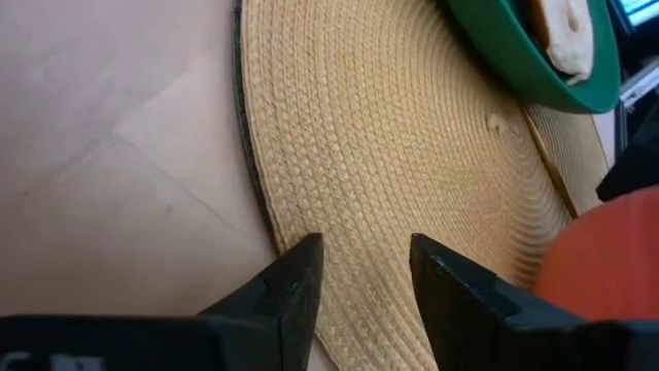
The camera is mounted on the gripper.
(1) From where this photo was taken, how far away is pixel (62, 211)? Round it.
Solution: around 7 centimetres
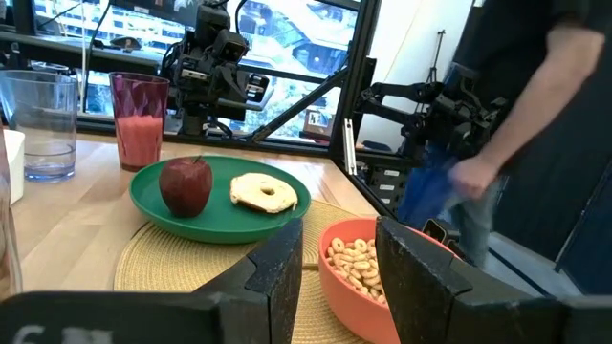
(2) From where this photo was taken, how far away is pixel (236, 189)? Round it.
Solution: around 46 centimetres
